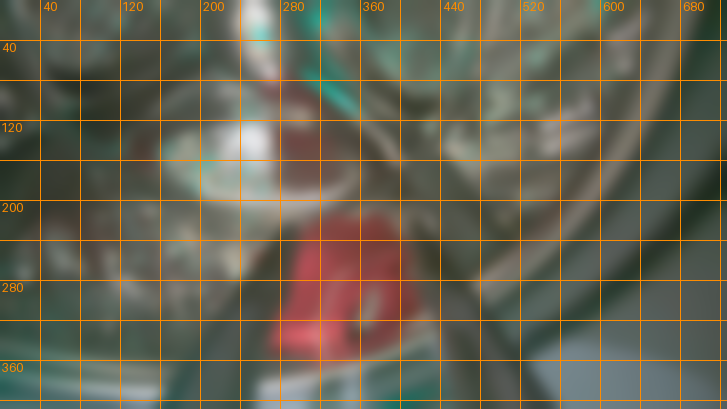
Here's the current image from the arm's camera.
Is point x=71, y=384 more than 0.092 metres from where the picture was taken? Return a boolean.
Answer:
true
